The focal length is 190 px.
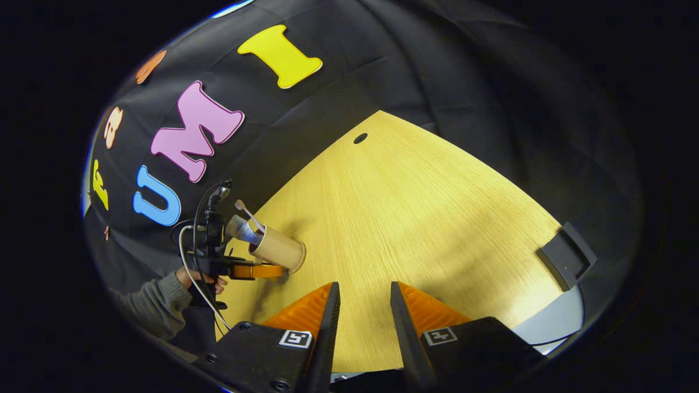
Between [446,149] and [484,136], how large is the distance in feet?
1.046

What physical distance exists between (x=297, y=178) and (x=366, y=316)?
0.622 meters

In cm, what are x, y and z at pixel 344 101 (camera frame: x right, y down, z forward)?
(-2.0, -38.8, 59.3)

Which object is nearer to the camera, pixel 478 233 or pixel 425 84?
pixel 478 233

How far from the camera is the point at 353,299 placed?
0.238 meters

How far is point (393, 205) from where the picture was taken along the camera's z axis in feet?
1.019

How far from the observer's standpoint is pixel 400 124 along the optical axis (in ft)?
1.562

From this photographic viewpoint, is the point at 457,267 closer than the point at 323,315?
No

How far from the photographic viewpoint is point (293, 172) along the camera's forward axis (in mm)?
739

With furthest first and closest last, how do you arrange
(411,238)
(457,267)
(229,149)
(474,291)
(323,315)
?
1. (229,149)
2. (411,238)
3. (457,267)
4. (474,291)
5. (323,315)

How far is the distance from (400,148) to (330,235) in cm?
26.4

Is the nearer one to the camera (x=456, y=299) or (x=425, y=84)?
(x=456, y=299)

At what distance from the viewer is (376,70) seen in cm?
51.0

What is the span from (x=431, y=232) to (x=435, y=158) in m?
0.162

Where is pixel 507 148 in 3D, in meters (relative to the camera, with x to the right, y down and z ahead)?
(0.508, -0.187, 0.426)

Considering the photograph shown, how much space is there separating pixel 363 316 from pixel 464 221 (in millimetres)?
200

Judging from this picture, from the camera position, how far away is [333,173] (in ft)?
1.762

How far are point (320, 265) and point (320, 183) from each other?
0.958ft

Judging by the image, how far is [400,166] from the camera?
363 millimetres

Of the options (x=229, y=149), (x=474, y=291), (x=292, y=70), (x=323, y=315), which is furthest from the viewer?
(x=229, y=149)

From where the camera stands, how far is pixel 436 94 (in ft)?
1.512

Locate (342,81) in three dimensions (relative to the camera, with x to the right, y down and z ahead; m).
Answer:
(-0.029, -0.451, 0.533)

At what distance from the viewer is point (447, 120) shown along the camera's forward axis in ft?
1.673
